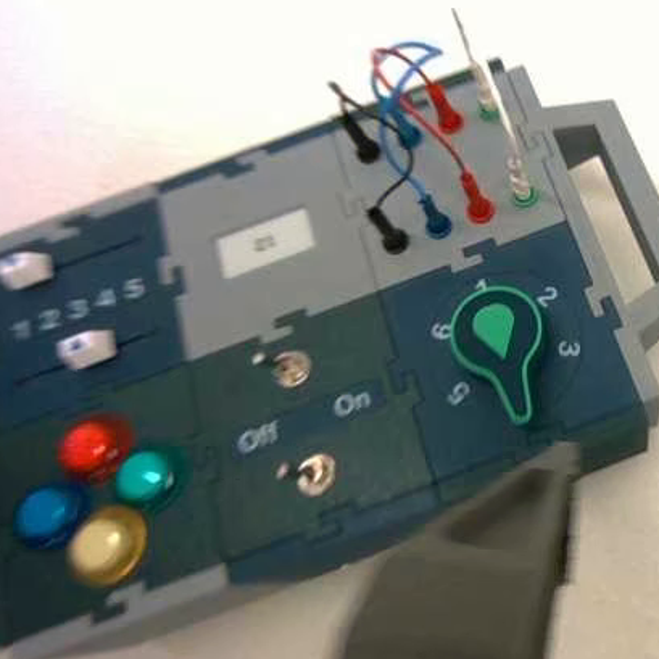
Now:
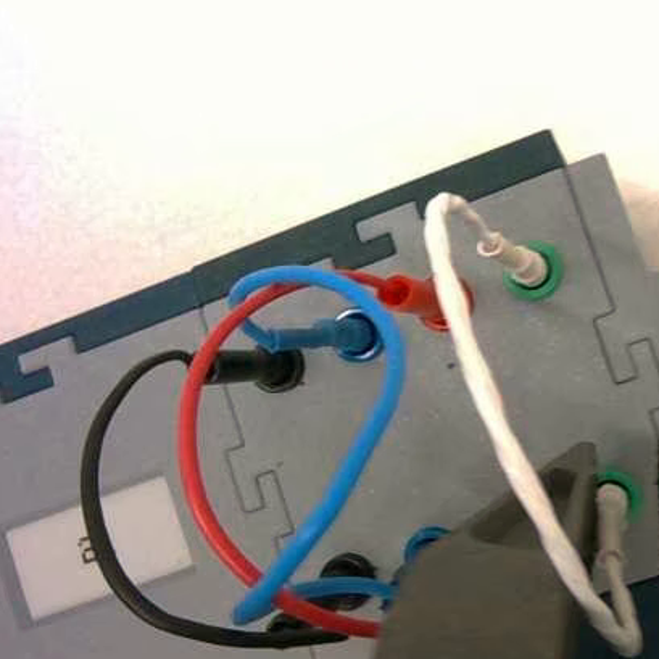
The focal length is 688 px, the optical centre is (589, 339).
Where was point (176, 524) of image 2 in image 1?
[308, 228]
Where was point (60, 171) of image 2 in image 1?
[223, 142]
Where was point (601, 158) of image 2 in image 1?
[522, 67]
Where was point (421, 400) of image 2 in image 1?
[436, 164]
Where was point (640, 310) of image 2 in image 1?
[538, 122]
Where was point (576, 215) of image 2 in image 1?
[511, 87]
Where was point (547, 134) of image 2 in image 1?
[499, 59]
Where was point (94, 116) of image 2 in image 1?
[247, 114]
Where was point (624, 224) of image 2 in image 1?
[533, 93]
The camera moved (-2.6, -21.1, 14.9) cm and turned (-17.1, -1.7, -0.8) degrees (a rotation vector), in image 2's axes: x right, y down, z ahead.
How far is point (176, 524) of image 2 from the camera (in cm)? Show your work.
Match in image 1: (308, 228)
Lens distortion: small
Corrected for the turn = (308, 228) rotated by (17.1, 1.7, 0.8) degrees = (308, -2)
Parallax in y = -2 - 524 = -526 px
Pixels from centre = -2 - 339 = -341 px
Depth = (focal length · move down - pixels from centre · move ahead) / parallax = (688 · (-21.1) - (-341) · 14.9) / (-526) = (-14516.8 - (-5080.9)) / (-526) = -9435.9 / (-526) = 17.9 cm
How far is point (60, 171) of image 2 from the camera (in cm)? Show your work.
Match in image 1: (223, 142)
Lens distortion: too large to triangulate
Depth ≈ 27.7 cm
